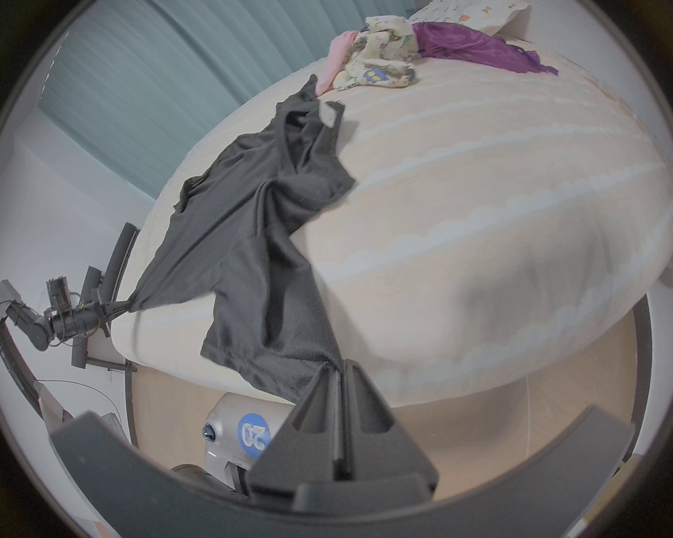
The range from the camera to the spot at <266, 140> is 0.253 metres.
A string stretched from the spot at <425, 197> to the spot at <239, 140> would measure 0.401 metres.
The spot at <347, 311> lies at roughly 0.111 metres from the camera.
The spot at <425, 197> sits 0.118 metres from the camera.
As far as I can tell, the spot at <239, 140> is 0.310 metres from the camera.
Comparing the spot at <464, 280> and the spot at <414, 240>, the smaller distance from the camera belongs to the spot at <464, 280>.
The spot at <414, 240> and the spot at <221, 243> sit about 0.207 metres from each other.
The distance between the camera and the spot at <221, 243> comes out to 0.195 metres.
